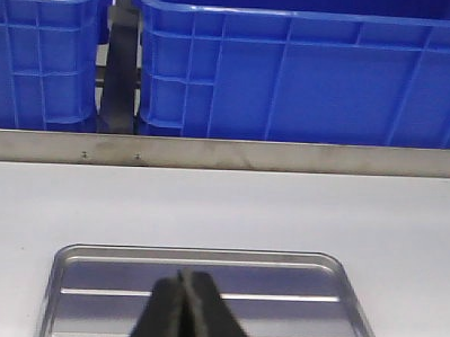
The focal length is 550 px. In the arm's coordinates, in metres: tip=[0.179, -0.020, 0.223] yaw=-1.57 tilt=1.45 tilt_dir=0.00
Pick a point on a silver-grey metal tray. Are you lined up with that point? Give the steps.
Silver-grey metal tray: pixel (293, 301)
Where the gripper would land if it went straight down: below the picture
Offset right in the picture: about 0.096 m
Offset up in the picture: about 0.250 m
Picture right, in the arm's axes = (cos(yaw), sin(yaw)) = (cos(-1.57), sin(-1.57)) = (0.001, -1.000)
Picture up, in the arm's axes = (-sin(yaw), cos(yaw)) = (1.000, 0.001)
Move = offset right * picture right + offset up * picture up = 0.096 * (0.001, -1.000) + 0.250 * (1.000, 0.001) = (0.250, -0.096) m
Goal = tip + move = (0.179, -0.020) + (0.250, -0.096) = (0.429, -0.116) m
Distance to move = sqrt(0.250^2 + (-0.096)^2) = 0.268 m
Lined up (within 0.02 m)? 0.268 >= 0.02, so no
